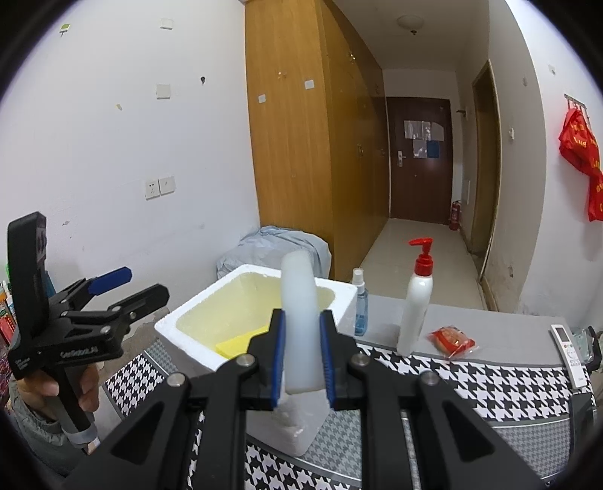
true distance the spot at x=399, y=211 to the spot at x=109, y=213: 378cm
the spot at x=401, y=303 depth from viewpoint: 48cm
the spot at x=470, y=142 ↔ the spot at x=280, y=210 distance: 261cm
